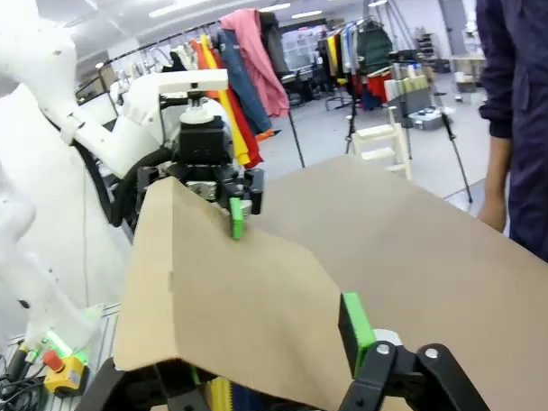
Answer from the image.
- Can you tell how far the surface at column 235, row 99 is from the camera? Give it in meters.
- 1.713 meters
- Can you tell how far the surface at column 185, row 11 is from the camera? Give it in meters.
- 4.842 meters
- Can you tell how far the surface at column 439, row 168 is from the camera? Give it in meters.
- 2.539 meters
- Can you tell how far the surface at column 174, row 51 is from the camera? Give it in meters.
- 1.644 meters
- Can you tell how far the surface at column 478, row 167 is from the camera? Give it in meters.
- 2.341 meters
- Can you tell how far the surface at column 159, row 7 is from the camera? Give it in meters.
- 4.157 meters
